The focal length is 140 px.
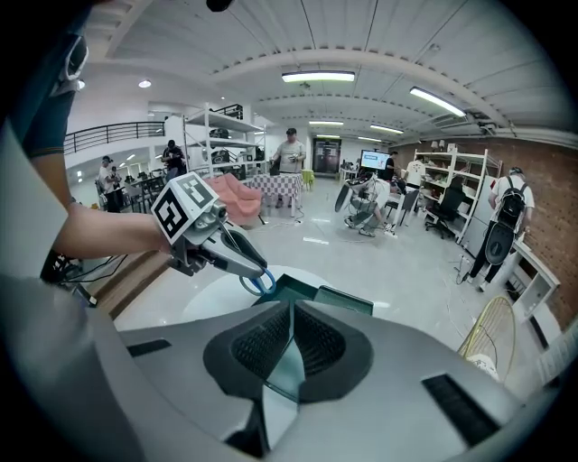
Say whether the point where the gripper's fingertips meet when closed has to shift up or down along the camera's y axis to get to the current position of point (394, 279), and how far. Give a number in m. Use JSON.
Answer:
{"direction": "down", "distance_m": 0.558}

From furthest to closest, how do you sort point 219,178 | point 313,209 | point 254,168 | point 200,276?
point 254,168, point 313,209, point 219,178, point 200,276

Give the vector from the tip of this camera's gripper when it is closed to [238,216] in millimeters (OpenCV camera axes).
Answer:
(-790, -288, 1950)

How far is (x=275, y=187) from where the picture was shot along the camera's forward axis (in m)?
2.816

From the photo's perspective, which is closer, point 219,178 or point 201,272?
point 201,272

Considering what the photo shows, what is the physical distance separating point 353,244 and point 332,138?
627.4 cm

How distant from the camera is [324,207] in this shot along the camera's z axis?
12.137 feet

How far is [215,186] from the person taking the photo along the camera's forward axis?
210.2 centimetres

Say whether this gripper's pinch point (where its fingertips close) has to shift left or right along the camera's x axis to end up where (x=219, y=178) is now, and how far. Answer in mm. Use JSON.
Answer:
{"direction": "left", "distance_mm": 1285}

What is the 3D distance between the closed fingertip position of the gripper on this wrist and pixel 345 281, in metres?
1.599

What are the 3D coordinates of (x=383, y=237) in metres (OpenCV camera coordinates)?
(1.765, 0.126, 2.268)

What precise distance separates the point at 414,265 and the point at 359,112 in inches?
220.96

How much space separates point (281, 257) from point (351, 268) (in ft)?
3.147

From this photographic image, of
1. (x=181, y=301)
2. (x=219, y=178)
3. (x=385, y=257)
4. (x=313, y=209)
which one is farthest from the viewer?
(x=313, y=209)

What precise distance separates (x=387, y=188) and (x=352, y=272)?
4.541 ft

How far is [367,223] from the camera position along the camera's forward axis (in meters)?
2.366

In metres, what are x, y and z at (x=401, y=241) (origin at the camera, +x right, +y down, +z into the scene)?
(2.120, 0.196, 2.152)

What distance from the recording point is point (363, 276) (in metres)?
1.511

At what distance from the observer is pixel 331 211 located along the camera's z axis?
3.393 m

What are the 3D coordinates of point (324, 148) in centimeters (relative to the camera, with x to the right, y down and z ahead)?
(178.8, -422.6, 620.9)

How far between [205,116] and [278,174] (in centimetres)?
181.4

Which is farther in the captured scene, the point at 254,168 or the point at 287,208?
the point at 254,168

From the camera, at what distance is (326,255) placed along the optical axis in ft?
6.187

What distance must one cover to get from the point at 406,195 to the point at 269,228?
275.8 cm

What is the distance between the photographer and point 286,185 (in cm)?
273.0

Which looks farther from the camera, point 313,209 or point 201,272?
point 313,209

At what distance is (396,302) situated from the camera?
113.6 cm
